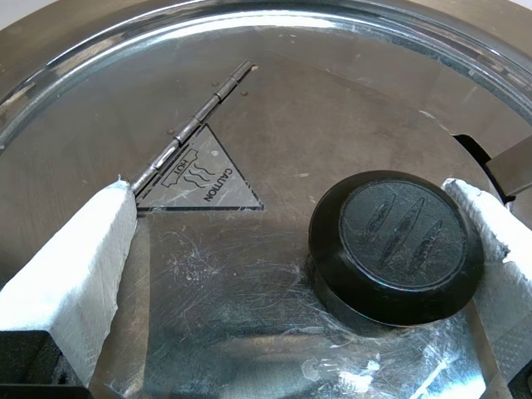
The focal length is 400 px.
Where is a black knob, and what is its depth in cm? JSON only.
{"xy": [393, 240], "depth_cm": 9.6}
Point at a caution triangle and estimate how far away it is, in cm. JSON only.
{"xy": [202, 185], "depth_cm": 13.2}
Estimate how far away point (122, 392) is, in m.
0.107
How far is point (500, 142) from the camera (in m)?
0.138
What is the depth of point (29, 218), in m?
0.129
